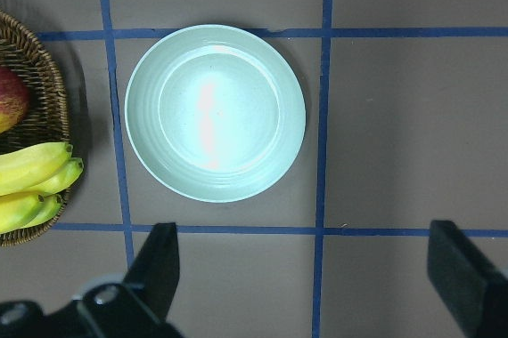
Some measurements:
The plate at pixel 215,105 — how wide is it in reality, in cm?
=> 19.6 cm
